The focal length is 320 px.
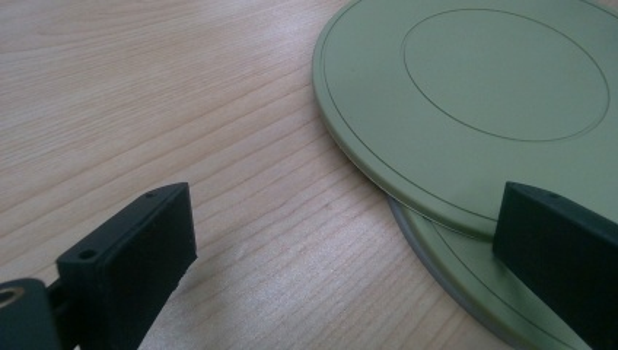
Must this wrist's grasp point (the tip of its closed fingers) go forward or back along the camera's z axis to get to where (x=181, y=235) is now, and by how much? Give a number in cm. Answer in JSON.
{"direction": "back", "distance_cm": 3.3}

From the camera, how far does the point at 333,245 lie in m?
0.110

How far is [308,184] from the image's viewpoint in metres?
0.122

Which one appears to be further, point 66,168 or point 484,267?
point 66,168

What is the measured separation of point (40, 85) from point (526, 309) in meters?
0.210

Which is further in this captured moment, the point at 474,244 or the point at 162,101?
the point at 162,101

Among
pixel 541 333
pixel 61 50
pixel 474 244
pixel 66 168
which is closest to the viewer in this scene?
pixel 541 333

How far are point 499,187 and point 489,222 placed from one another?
1.1 cm

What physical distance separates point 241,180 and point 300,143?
0.029 metres

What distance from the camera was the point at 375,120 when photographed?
10.5cm

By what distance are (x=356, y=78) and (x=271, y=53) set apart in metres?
0.063

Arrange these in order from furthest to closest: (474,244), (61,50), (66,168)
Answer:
1. (61,50)
2. (66,168)
3. (474,244)

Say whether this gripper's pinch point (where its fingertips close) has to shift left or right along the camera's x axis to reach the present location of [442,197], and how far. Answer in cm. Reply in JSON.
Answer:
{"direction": "right", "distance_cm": 3.3}

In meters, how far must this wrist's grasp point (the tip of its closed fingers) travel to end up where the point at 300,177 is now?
0.018

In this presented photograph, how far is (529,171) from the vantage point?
0.315ft

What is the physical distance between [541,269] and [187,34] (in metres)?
0.180

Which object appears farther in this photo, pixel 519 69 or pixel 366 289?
pixel 519 69

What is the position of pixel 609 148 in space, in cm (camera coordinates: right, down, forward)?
(9.8, -0.9, 10.2)

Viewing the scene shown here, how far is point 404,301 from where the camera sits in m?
0.101

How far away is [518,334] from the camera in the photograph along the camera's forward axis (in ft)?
0.269

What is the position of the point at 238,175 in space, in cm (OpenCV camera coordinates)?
(-2.8, 0.0, 12.4)

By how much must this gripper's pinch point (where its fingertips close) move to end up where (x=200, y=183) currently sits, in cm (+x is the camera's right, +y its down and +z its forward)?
(-5.2, -0.4, 0.9)

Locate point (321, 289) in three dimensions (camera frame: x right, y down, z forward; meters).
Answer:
(0.004, 0.037, 0.102)

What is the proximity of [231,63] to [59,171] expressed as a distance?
0.286 ft

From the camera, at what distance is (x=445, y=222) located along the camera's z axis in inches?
3.95

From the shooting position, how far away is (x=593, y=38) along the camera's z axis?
0.141 meters

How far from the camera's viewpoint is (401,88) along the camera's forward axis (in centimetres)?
11.5
